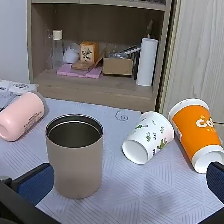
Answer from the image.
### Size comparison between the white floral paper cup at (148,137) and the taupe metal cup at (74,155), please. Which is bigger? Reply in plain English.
The taupe metal cup wins.

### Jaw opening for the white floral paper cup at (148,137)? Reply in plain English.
Somewhere near 5.8 centimetres.

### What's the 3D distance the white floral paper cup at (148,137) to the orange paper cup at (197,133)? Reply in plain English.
It's about 8.9 centimetres.

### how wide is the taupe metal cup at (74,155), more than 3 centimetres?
Yes

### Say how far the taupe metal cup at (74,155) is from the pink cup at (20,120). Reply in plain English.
They're about 18.6 centimetres apart.

